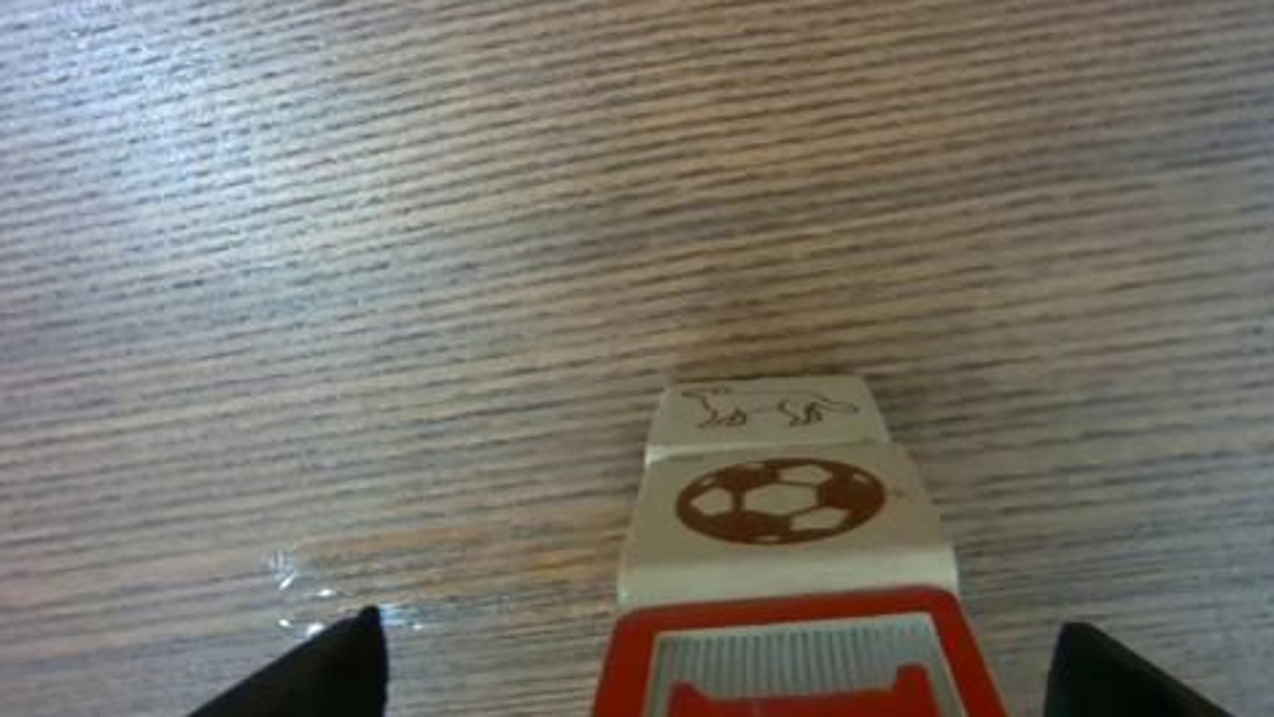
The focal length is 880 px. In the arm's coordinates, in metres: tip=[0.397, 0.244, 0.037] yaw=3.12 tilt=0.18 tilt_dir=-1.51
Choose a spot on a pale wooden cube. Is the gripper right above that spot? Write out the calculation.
Pale wooden cube: at (782, 521)
Spot straight below the gripper: (722, 487)
Gap right in the picture ≈ 0.008 m
Gap up in the picture ≈ 0.014 m (as if seen from straight overhead; perspective puts the point's pixel below the landing spot)
Picture right, in the arm's axes = (cos(yaw), sin(yaw)) = (cos(3.12), sin(3.12)) = (-1.000, 0.022)
Picture up, in the arm's axes = (-sin(yaw), cos(yaw)) = (-0.022, -1.000)
Move = gap right × picture right + gap up × picture up = 0.008 × (-1.000, 0.022) + 0.014 × (-0.022, -1.000) = (-0.008, -0.014) m
New position = tip + move = (0.397, 0.244) + (-0.008, -0.014) = (0.389, 0.230) m
Length of the move = √((-0.008)² + (-0.014)²) = 0.016 m
Lined up (within 0.02 m)? 0.016 < 0.02, so yes
